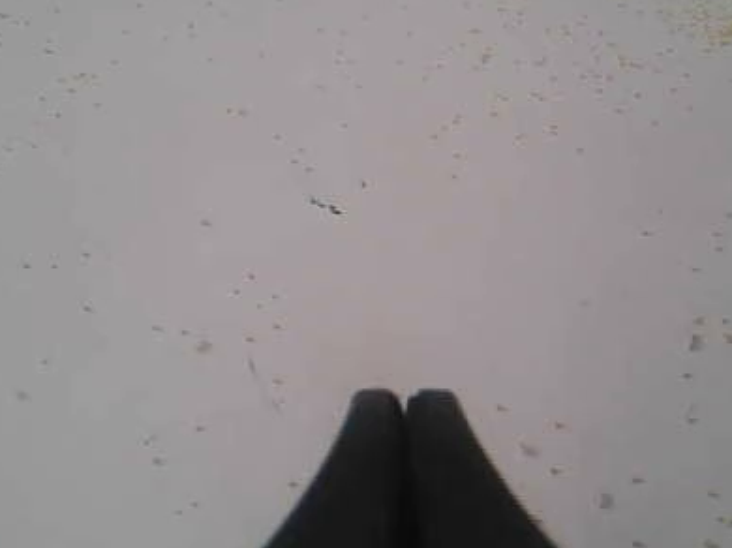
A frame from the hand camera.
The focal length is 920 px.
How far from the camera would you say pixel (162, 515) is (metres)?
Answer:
0.253 metres, roughly.
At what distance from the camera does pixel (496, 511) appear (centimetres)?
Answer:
It's about 8.8 centimetres away.
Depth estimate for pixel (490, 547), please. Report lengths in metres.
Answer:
Its depth is about 0.082 metres.
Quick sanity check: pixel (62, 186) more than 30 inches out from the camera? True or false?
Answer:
False.
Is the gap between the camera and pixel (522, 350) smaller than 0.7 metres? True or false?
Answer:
True.
